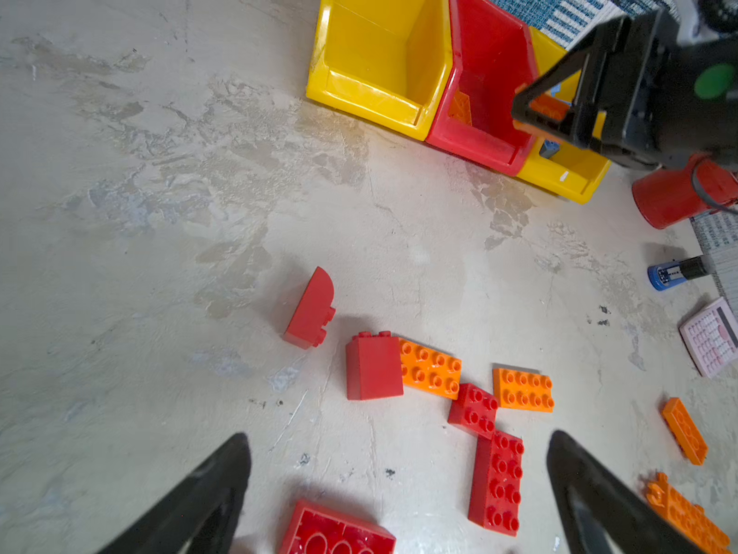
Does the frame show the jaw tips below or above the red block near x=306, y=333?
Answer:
below
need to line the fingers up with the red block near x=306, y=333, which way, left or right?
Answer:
left
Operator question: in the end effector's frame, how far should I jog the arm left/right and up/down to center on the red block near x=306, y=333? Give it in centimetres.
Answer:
5.8 centimetres to the left, 3.9 centimetres down
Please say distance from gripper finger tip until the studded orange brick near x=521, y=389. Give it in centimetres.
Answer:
23.6 centimetres
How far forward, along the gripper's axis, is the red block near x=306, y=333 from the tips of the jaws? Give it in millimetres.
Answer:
102 millimetres
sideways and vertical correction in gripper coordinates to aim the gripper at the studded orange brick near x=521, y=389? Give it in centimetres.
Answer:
11.9 centimetres to the right, 13.8 centimetres down
